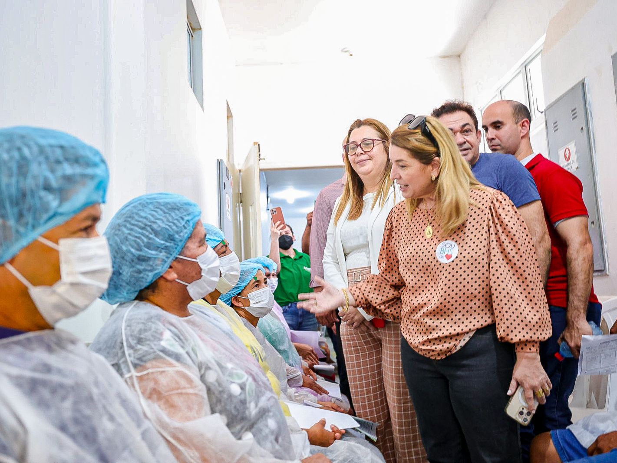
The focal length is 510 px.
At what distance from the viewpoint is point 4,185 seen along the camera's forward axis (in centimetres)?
73

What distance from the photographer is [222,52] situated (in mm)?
5027

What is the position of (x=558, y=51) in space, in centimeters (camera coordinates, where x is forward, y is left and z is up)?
(396, -193, 139)

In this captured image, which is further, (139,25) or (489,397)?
(139,25)

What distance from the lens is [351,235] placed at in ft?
7.48

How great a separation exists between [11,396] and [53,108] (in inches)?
53.6

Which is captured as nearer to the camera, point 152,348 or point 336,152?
point 152,348

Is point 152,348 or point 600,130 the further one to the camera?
point 600,130

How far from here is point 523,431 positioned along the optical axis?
1.81 m

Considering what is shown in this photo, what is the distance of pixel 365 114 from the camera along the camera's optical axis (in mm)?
6331

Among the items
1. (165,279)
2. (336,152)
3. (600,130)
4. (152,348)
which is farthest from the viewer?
(336,152)

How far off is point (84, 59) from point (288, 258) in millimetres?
3232

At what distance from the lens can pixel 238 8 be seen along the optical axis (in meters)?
5.14

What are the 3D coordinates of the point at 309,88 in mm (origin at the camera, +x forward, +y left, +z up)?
(6408, -15, 1807)

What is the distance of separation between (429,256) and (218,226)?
2703 mm

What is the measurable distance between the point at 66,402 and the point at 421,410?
1243 mm

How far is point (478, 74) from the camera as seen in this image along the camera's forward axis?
235 inches

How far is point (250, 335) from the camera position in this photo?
2.02m

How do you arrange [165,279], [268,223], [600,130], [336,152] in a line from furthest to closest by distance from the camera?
1. [268,223]
2. [336,152]
3. [600,130]
4. [165,279]

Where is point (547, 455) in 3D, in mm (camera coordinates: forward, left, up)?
(1660, -774, -727)

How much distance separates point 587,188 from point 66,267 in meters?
3.70

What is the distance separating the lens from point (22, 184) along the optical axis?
750 millimetres

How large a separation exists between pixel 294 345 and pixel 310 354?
14 centimetres
